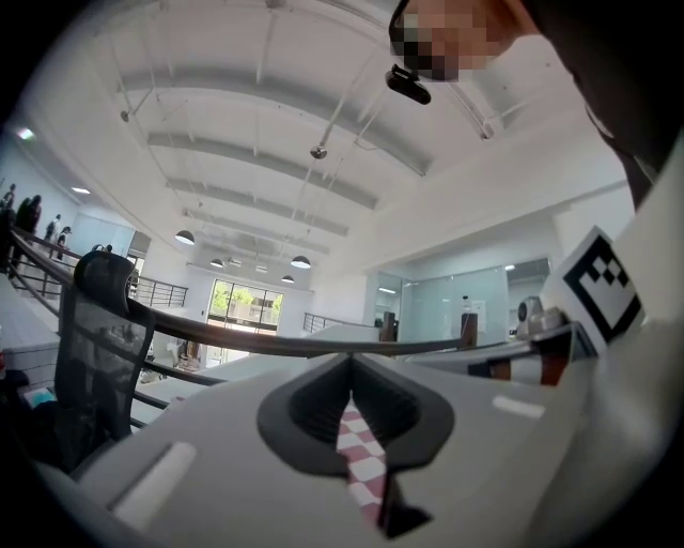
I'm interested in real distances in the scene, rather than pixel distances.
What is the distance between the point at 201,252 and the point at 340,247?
16.639 feet

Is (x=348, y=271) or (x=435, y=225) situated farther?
(x=348, y=271)

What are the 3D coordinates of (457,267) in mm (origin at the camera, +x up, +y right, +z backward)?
(144, 2542, -3236)

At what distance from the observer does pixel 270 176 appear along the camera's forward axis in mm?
2863

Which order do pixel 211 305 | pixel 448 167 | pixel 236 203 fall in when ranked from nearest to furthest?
1. pixel 448 167
2. pixel 236 203
3. pixel 211 305

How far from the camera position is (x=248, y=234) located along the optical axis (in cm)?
478.8

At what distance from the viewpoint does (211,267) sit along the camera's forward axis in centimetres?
482.7

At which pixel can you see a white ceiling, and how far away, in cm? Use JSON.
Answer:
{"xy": [268, 130], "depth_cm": 193.6}

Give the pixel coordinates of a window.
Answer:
(244, 305)

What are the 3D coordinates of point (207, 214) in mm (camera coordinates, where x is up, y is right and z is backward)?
(1769, -4141, -3829)

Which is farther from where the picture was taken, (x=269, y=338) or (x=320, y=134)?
(x=320, y=134)

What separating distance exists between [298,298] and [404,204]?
4471mm

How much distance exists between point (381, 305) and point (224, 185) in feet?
16.49

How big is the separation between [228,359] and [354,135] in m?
6.62

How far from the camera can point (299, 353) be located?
622 mm

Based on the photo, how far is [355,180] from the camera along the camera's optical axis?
296.3cm

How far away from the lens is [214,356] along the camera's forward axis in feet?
13.51

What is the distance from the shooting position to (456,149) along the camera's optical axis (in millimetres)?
1788

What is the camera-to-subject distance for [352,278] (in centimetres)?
417.9
